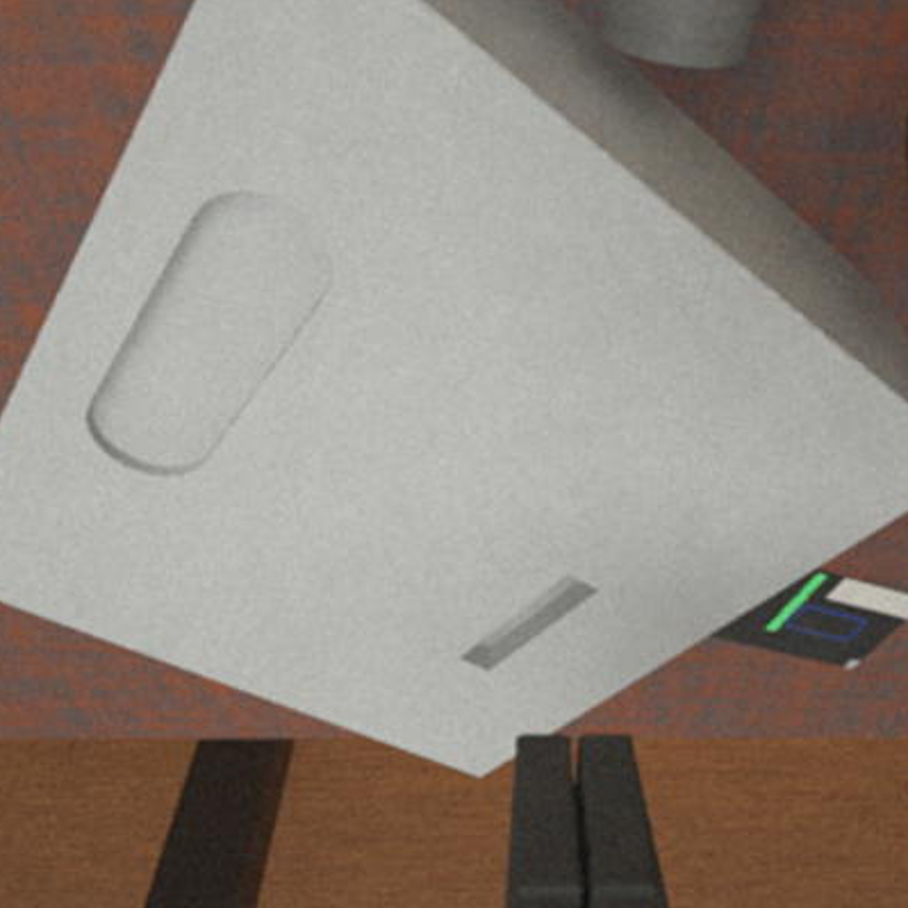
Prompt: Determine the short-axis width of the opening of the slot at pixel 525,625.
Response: 1.1 centimetres

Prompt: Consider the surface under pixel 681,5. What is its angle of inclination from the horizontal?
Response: 9 deg

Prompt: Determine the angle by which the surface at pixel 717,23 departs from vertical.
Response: 70 deg

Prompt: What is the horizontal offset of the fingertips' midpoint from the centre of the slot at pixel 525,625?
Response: 6.5 centimetres

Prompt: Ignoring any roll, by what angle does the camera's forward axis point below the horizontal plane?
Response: 47 deg

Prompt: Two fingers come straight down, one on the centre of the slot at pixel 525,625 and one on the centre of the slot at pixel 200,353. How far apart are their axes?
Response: 11.1 centimetres

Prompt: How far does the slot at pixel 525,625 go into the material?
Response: 0.8 centimetres

